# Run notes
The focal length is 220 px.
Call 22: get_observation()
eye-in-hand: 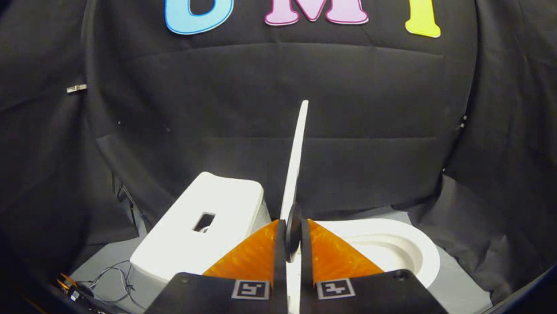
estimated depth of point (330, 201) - 1176 millimeters.
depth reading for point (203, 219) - 486 millimeters.
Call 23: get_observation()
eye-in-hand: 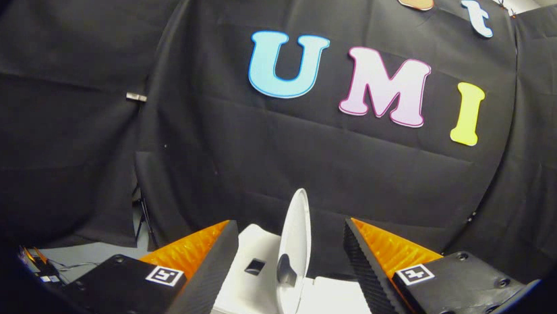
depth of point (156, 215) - 1153 millimeters.
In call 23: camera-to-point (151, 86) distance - 936 millimeters.
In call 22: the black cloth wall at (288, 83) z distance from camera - 798 millimeters.
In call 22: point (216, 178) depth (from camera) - 644 millimeters.
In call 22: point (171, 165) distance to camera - 1098 millimeters.
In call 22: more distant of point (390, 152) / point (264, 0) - Point (390, 152).
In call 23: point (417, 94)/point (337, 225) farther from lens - Point (337, 225).
